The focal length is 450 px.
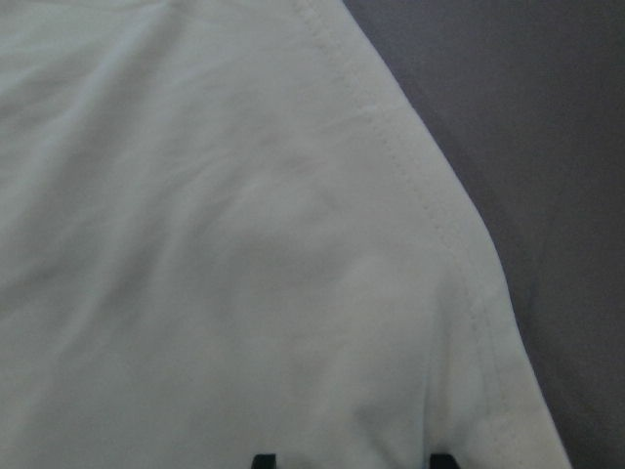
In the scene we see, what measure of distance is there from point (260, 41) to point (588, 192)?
14.4 centimetres

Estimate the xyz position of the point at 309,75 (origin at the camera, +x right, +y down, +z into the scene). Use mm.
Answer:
(-2, -66, 188)

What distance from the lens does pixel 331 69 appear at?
188 mm

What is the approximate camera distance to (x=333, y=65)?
18.8 centimetres

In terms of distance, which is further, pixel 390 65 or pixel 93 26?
pixel 93 26

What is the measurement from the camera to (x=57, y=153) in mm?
188

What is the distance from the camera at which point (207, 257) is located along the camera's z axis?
169mm

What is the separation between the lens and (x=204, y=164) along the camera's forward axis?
0.180 meters

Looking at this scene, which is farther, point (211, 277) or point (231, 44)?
point (231, 44)

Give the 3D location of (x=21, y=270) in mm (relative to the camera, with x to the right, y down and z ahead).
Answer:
(-113, 14, 175)

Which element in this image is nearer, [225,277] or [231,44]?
[225,277]

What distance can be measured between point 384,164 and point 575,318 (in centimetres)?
8.6

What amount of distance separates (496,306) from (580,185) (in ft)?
0.183

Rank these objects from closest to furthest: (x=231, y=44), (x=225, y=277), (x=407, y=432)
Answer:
(x=407, y=432), (x=225, y=277), (x=231, y=44)

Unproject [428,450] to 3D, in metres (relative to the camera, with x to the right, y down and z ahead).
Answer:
(0.036, 0.069, 0.144)

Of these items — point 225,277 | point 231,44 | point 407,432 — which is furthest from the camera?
point 231,44

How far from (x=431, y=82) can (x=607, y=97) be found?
6.7 centimetres

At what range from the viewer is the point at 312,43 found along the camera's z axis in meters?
0.192

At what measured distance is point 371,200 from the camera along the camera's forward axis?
6.71 inches

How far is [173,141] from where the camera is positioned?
0.184 meters

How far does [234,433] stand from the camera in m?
0.151

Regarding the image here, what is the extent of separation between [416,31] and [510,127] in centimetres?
5.6

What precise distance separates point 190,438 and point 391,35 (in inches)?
6.81
